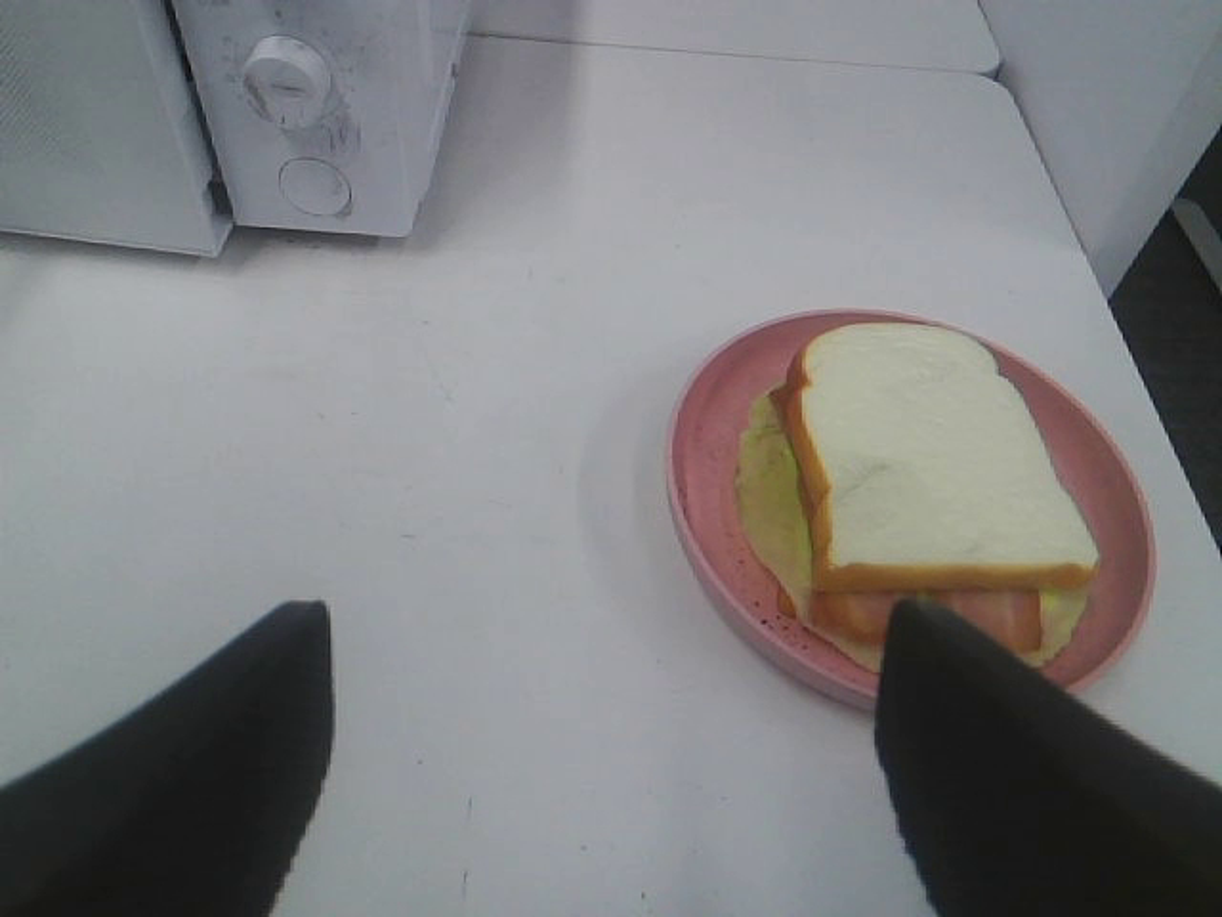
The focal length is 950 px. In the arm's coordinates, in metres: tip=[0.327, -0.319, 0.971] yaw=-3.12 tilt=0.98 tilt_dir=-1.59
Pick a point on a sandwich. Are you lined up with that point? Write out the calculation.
Sandwich: pixel (927, 459)
Where the gripper would land if lowered vertically: below the picture
Error right in the picture: about 0.149 m
Error up in the picture: about 0.170 m
Picture right, in the arm's axes = (cos(yaw), sin(yaw)) = (cos(-3.12), sin(-3.12)) = (-1.000, -0.022)
Picture up, in the arm's axes = (-sin(yaw), cos(yaw)) = (0.022, -1.000)
Move = error right * picture right + error up * picture up = 0.149 * (-1.000, -0.022) + 0.170 * (0.022, -1.000) = (-0.145, -0.173) m
New position = tip + move = (0.327, -0.319) + (-0.145, -0.173) = (0.182, -0.492) m
Length of the move = sqrt((-0.145)^2 + (-0.173)^2) = 0.226 m
Lined up (within 0.02 m)? 0.226 >= 0.02, so no
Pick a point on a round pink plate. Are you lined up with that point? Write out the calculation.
Round pink plate: pixel (703, 459)
Where the gripper would land if lowered vertically: below the picture
Error right in the picture: about 0.064 m
Error up in the picture: about 0.194 m
Picture right, in the arm's axes = (cos(yaw), sin(yaw)) = (cos(-3.12), sin(-3.12)) = (-1.000, -0.022)
Picture up, in the arm's axes = (-sin(yaw), cos(yaw)) = (0.022, -1.000)
Move = error right * picture right + error up * picture up = 0.064 * (-1.000, -0.022) + 0.194 * (0.022, -1.000) = (-0.060, -0.195) m
New position = tip + move = (0.327, -0.319) + (-0.060, -0.195) = (0.267, -0.514) m
Length of the move = sqrt((-0.060)^2 + (-0.195)^2) = 0.204 m
Lined up (within 0.02 m)? 0.204 >= 0.02, so no
